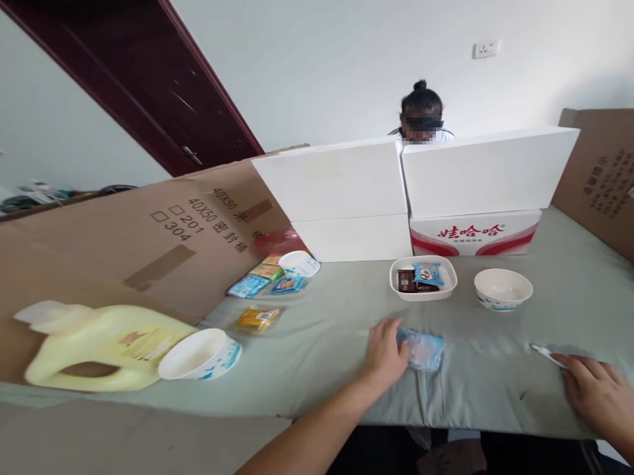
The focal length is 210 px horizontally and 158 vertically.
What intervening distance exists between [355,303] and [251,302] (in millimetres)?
330

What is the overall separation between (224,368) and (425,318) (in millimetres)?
456

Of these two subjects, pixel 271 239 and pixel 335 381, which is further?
pixel 271 239

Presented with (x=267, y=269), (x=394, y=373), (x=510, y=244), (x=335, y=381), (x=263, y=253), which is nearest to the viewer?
(x=394, y=373)

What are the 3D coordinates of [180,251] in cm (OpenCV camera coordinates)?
(-34.1, 5.3, 71.7)

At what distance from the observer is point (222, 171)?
82.7cm

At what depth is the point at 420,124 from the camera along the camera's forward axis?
83.4 cm

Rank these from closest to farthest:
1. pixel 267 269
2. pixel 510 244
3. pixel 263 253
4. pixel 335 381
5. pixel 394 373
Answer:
pixel 394 373 → pixel 335 381 → pixel 510 244 → pixel 267 269 → pixel 263 253

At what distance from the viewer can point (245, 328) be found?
0.61m

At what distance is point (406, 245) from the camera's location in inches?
22.98

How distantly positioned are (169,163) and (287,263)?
6.614ft

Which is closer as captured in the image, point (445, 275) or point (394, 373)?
point (394, 373)

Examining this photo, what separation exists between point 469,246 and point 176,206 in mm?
838

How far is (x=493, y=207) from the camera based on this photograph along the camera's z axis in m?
0.40

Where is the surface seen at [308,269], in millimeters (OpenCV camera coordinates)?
(-22, 139, 722)

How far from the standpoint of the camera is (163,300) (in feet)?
2.22

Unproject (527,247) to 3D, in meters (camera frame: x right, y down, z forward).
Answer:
(0.613, 0.041, 0.450)

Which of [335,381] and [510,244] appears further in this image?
[510,244]

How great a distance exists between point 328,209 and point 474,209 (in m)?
0.38

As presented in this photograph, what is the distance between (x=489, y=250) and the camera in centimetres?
49.4

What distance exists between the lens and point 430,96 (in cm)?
74.8

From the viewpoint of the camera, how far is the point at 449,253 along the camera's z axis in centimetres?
56.5

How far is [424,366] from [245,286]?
0.60 m
